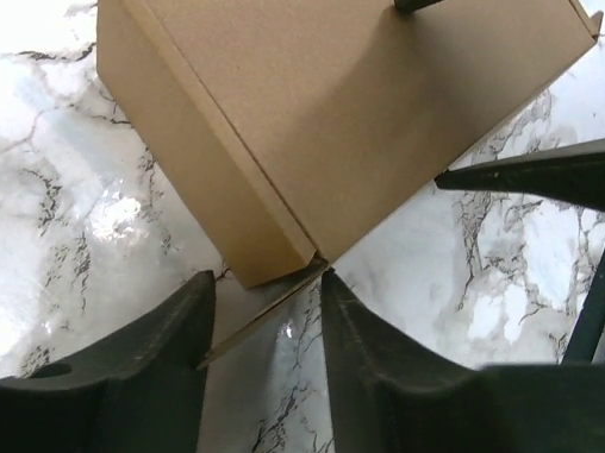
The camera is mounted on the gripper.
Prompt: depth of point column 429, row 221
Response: Point column 429, row 221 sits about 20.6 cm away.

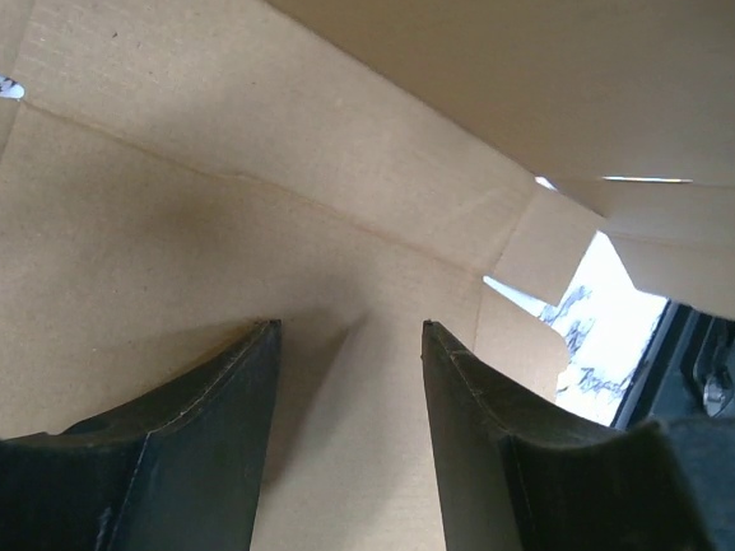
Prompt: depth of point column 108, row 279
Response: Point column 108, row 279 sits about 12.7 cm away.

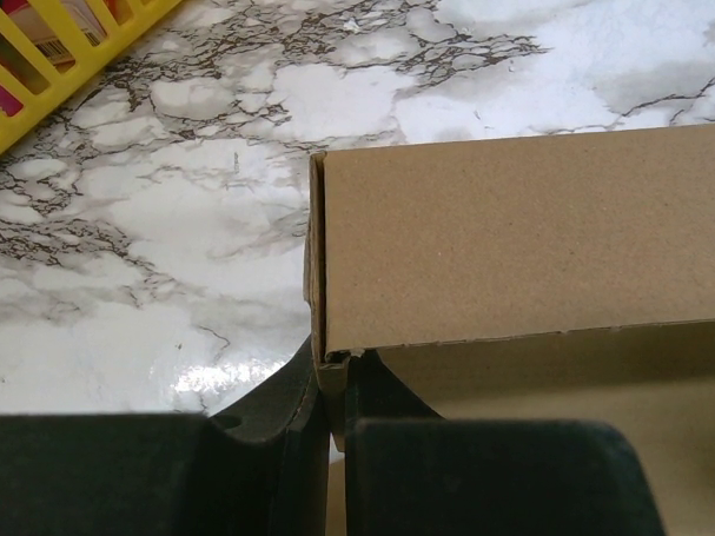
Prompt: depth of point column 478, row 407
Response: Point column 478, row 407 sits about 16.7 cm away.

